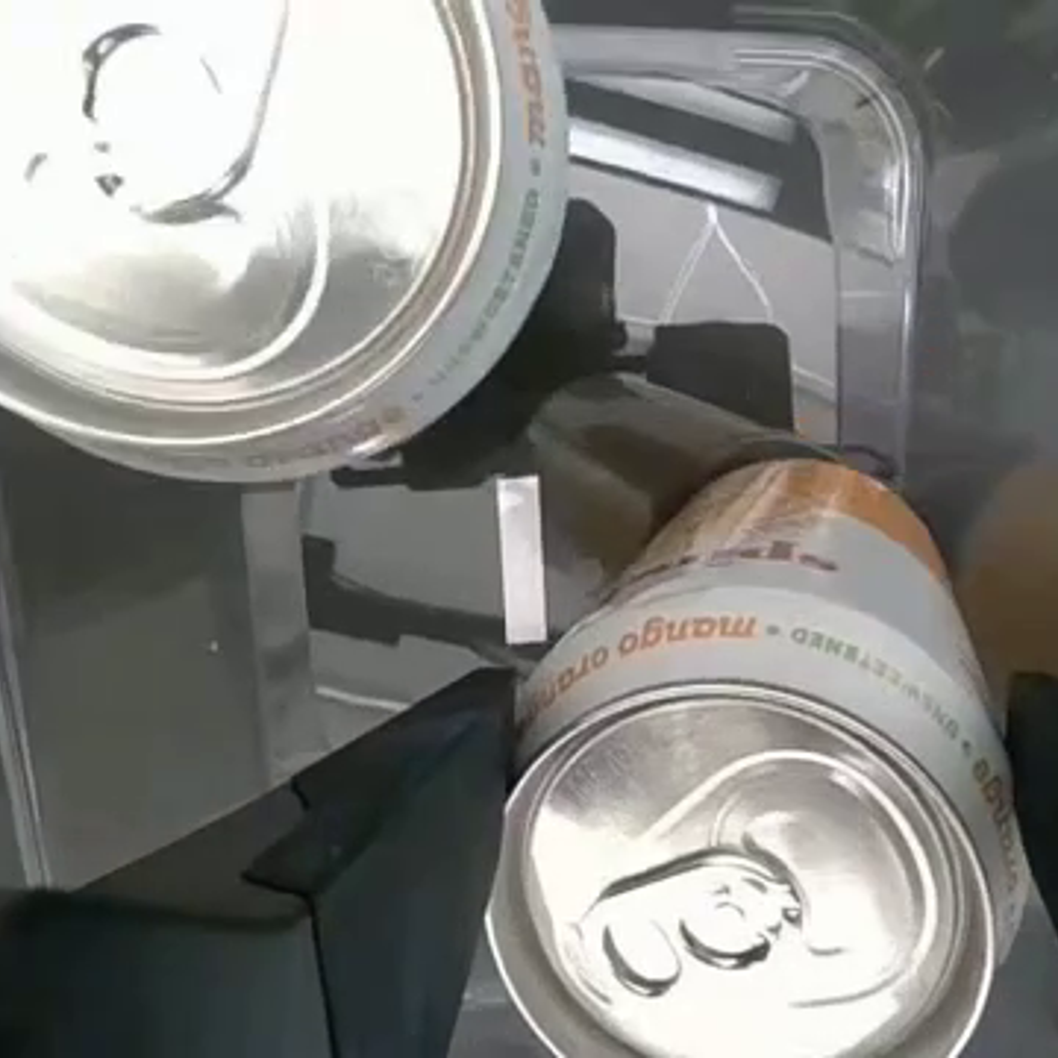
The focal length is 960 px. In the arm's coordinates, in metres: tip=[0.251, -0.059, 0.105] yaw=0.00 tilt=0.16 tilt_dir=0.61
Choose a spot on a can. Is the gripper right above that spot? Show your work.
Can: at (765, 880)
Spot straight below the gripper: (765, 694)
Offset right in the picture ≈ -0.004 m
Offset up in the picture ≈ -0.011 m
Picture right, in the arm's axes = (cos(yaw), sin(yaw)) = (cos(0.00), sin(0.00)) = (1.000, 0.000)
Picture up, in the arm's axes = (-sin(yaw), cos(yaw)) = (0.000, 1.000)
Move = offset right · picture right + offset up · picture up = -0.004 · (1.000, 0.000) + (-0.011) · (0.000, 1.000) = (-0.004, -0.011) m
New position = tip + move = (0.251, -0.059) + (-0.004, -0.011) = (0.247, -0.070) m
Length of the move = √((-0.004)² + (-0.011)²) = 0.012 m
Lined up (within 0.02 m)? 0.012 < 0.02, so yes
